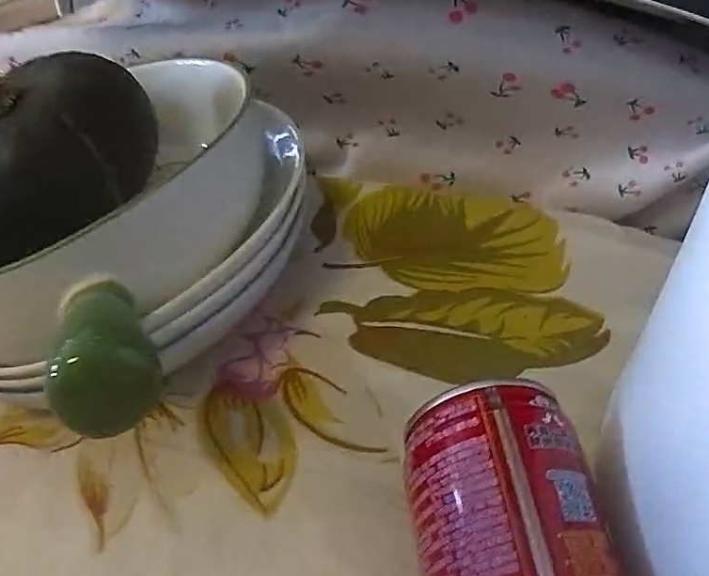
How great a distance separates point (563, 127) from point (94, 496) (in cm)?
25.6

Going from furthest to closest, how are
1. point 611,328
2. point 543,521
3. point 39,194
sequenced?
1. point 611,328
2. point 39,194
3. point 543,521

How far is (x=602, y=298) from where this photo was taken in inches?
9.14

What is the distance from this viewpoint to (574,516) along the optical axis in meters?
0.115

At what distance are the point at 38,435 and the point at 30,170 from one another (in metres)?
0.096

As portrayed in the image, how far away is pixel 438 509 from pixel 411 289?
4.71 inches

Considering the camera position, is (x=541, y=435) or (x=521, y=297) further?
(x=521, y=297)

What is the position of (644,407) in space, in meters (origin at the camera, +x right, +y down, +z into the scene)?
(0.075, 0.028, 0.135)

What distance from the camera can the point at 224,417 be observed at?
0.193 m

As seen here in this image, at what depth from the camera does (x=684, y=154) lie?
0.251 metres

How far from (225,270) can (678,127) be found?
216 mm

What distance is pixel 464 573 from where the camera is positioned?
0.113 m

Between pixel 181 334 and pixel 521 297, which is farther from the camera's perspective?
pixel 521 297

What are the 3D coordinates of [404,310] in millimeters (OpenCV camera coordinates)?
(20, 9, 227)

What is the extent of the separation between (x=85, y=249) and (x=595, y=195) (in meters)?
0.234

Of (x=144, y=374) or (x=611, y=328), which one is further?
(x=611, y=328)

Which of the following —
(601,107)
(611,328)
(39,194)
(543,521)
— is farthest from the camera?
(601,107)

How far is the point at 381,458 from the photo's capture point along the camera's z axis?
18.0cm

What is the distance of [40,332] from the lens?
15.9cm

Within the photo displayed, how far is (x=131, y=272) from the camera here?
0.158 metres

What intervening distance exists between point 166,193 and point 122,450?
3.50 inches

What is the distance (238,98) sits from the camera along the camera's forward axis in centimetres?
21.2

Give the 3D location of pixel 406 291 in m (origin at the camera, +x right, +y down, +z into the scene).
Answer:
(0.021, 0.001, 0.235)
